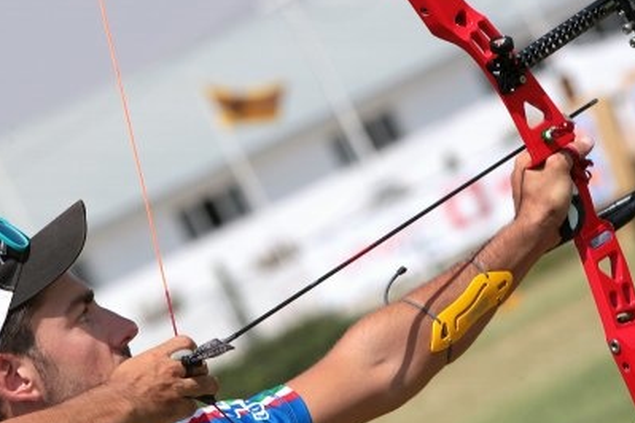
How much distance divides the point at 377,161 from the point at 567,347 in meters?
24.6

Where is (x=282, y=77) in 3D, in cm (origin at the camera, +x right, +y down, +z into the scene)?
(-86, -329, 4083)

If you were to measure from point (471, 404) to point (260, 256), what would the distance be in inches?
894

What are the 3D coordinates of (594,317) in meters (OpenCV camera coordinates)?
(2.35, 0.90, 14.20)

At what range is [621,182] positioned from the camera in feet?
59.5

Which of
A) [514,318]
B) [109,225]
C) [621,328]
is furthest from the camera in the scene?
[109,225]

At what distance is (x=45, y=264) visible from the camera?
10.4ft

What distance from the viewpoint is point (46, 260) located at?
10.5 feet

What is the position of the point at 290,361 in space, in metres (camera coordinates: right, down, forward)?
(-0.30, 1.69, 18.77)

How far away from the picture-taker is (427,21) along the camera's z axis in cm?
383

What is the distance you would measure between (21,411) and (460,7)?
1377 millimetres

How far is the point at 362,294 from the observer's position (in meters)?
23.2

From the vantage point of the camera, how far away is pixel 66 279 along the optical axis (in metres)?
3.23

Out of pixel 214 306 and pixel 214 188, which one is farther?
pixel 214 188

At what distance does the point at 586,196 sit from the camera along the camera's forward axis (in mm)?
3757

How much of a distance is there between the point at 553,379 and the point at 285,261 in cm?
1877

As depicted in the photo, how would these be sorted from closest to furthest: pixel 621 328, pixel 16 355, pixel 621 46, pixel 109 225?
1. pixel 16 355
2. pixel 621 328
3. pixel 621 46
4. pixel 109 225

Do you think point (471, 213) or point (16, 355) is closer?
point (16, 355)

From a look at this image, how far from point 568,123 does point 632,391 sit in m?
0.60

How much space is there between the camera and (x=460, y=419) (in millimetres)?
12047

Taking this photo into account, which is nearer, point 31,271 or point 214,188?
point 31,271

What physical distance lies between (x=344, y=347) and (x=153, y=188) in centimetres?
3448

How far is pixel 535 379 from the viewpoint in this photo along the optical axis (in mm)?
12069
